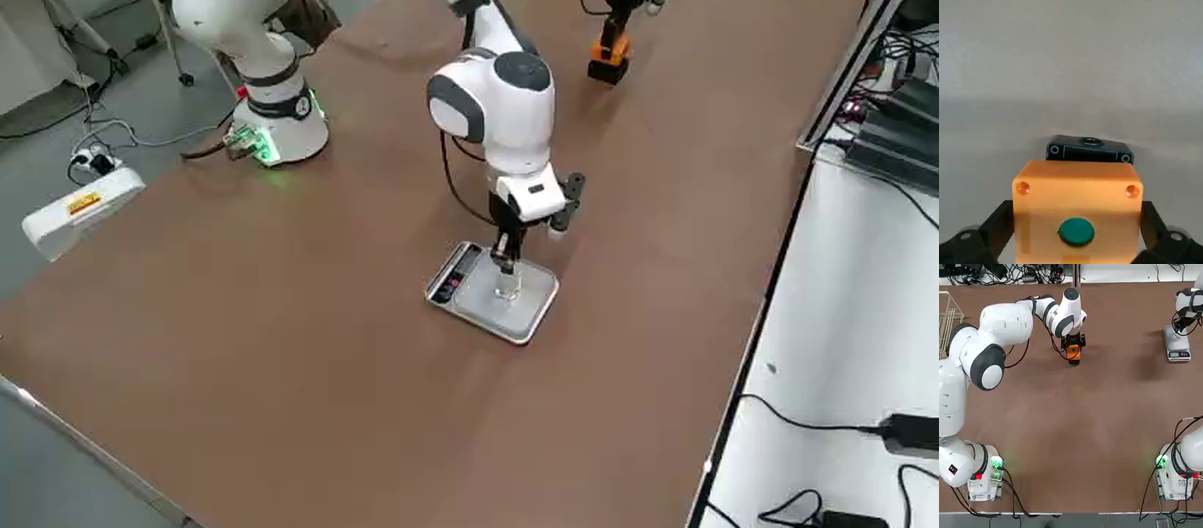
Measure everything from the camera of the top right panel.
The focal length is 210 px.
Camera distance of the green button at pixel (x=1076, y=232), in centimetres?
13
